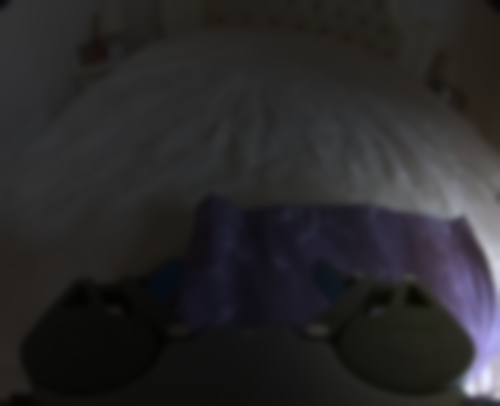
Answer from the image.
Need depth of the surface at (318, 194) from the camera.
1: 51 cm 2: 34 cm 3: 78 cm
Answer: 2
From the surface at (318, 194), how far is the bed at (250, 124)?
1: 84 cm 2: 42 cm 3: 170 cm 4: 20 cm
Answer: 4
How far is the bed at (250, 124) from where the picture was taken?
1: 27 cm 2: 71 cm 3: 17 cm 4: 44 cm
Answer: 4
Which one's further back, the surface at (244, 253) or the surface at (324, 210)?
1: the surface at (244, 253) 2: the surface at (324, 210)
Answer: 2
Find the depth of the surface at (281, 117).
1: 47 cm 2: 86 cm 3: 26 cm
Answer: 1
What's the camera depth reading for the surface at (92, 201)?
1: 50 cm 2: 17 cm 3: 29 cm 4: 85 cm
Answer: 3
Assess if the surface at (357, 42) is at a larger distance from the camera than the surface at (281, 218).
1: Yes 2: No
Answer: 1
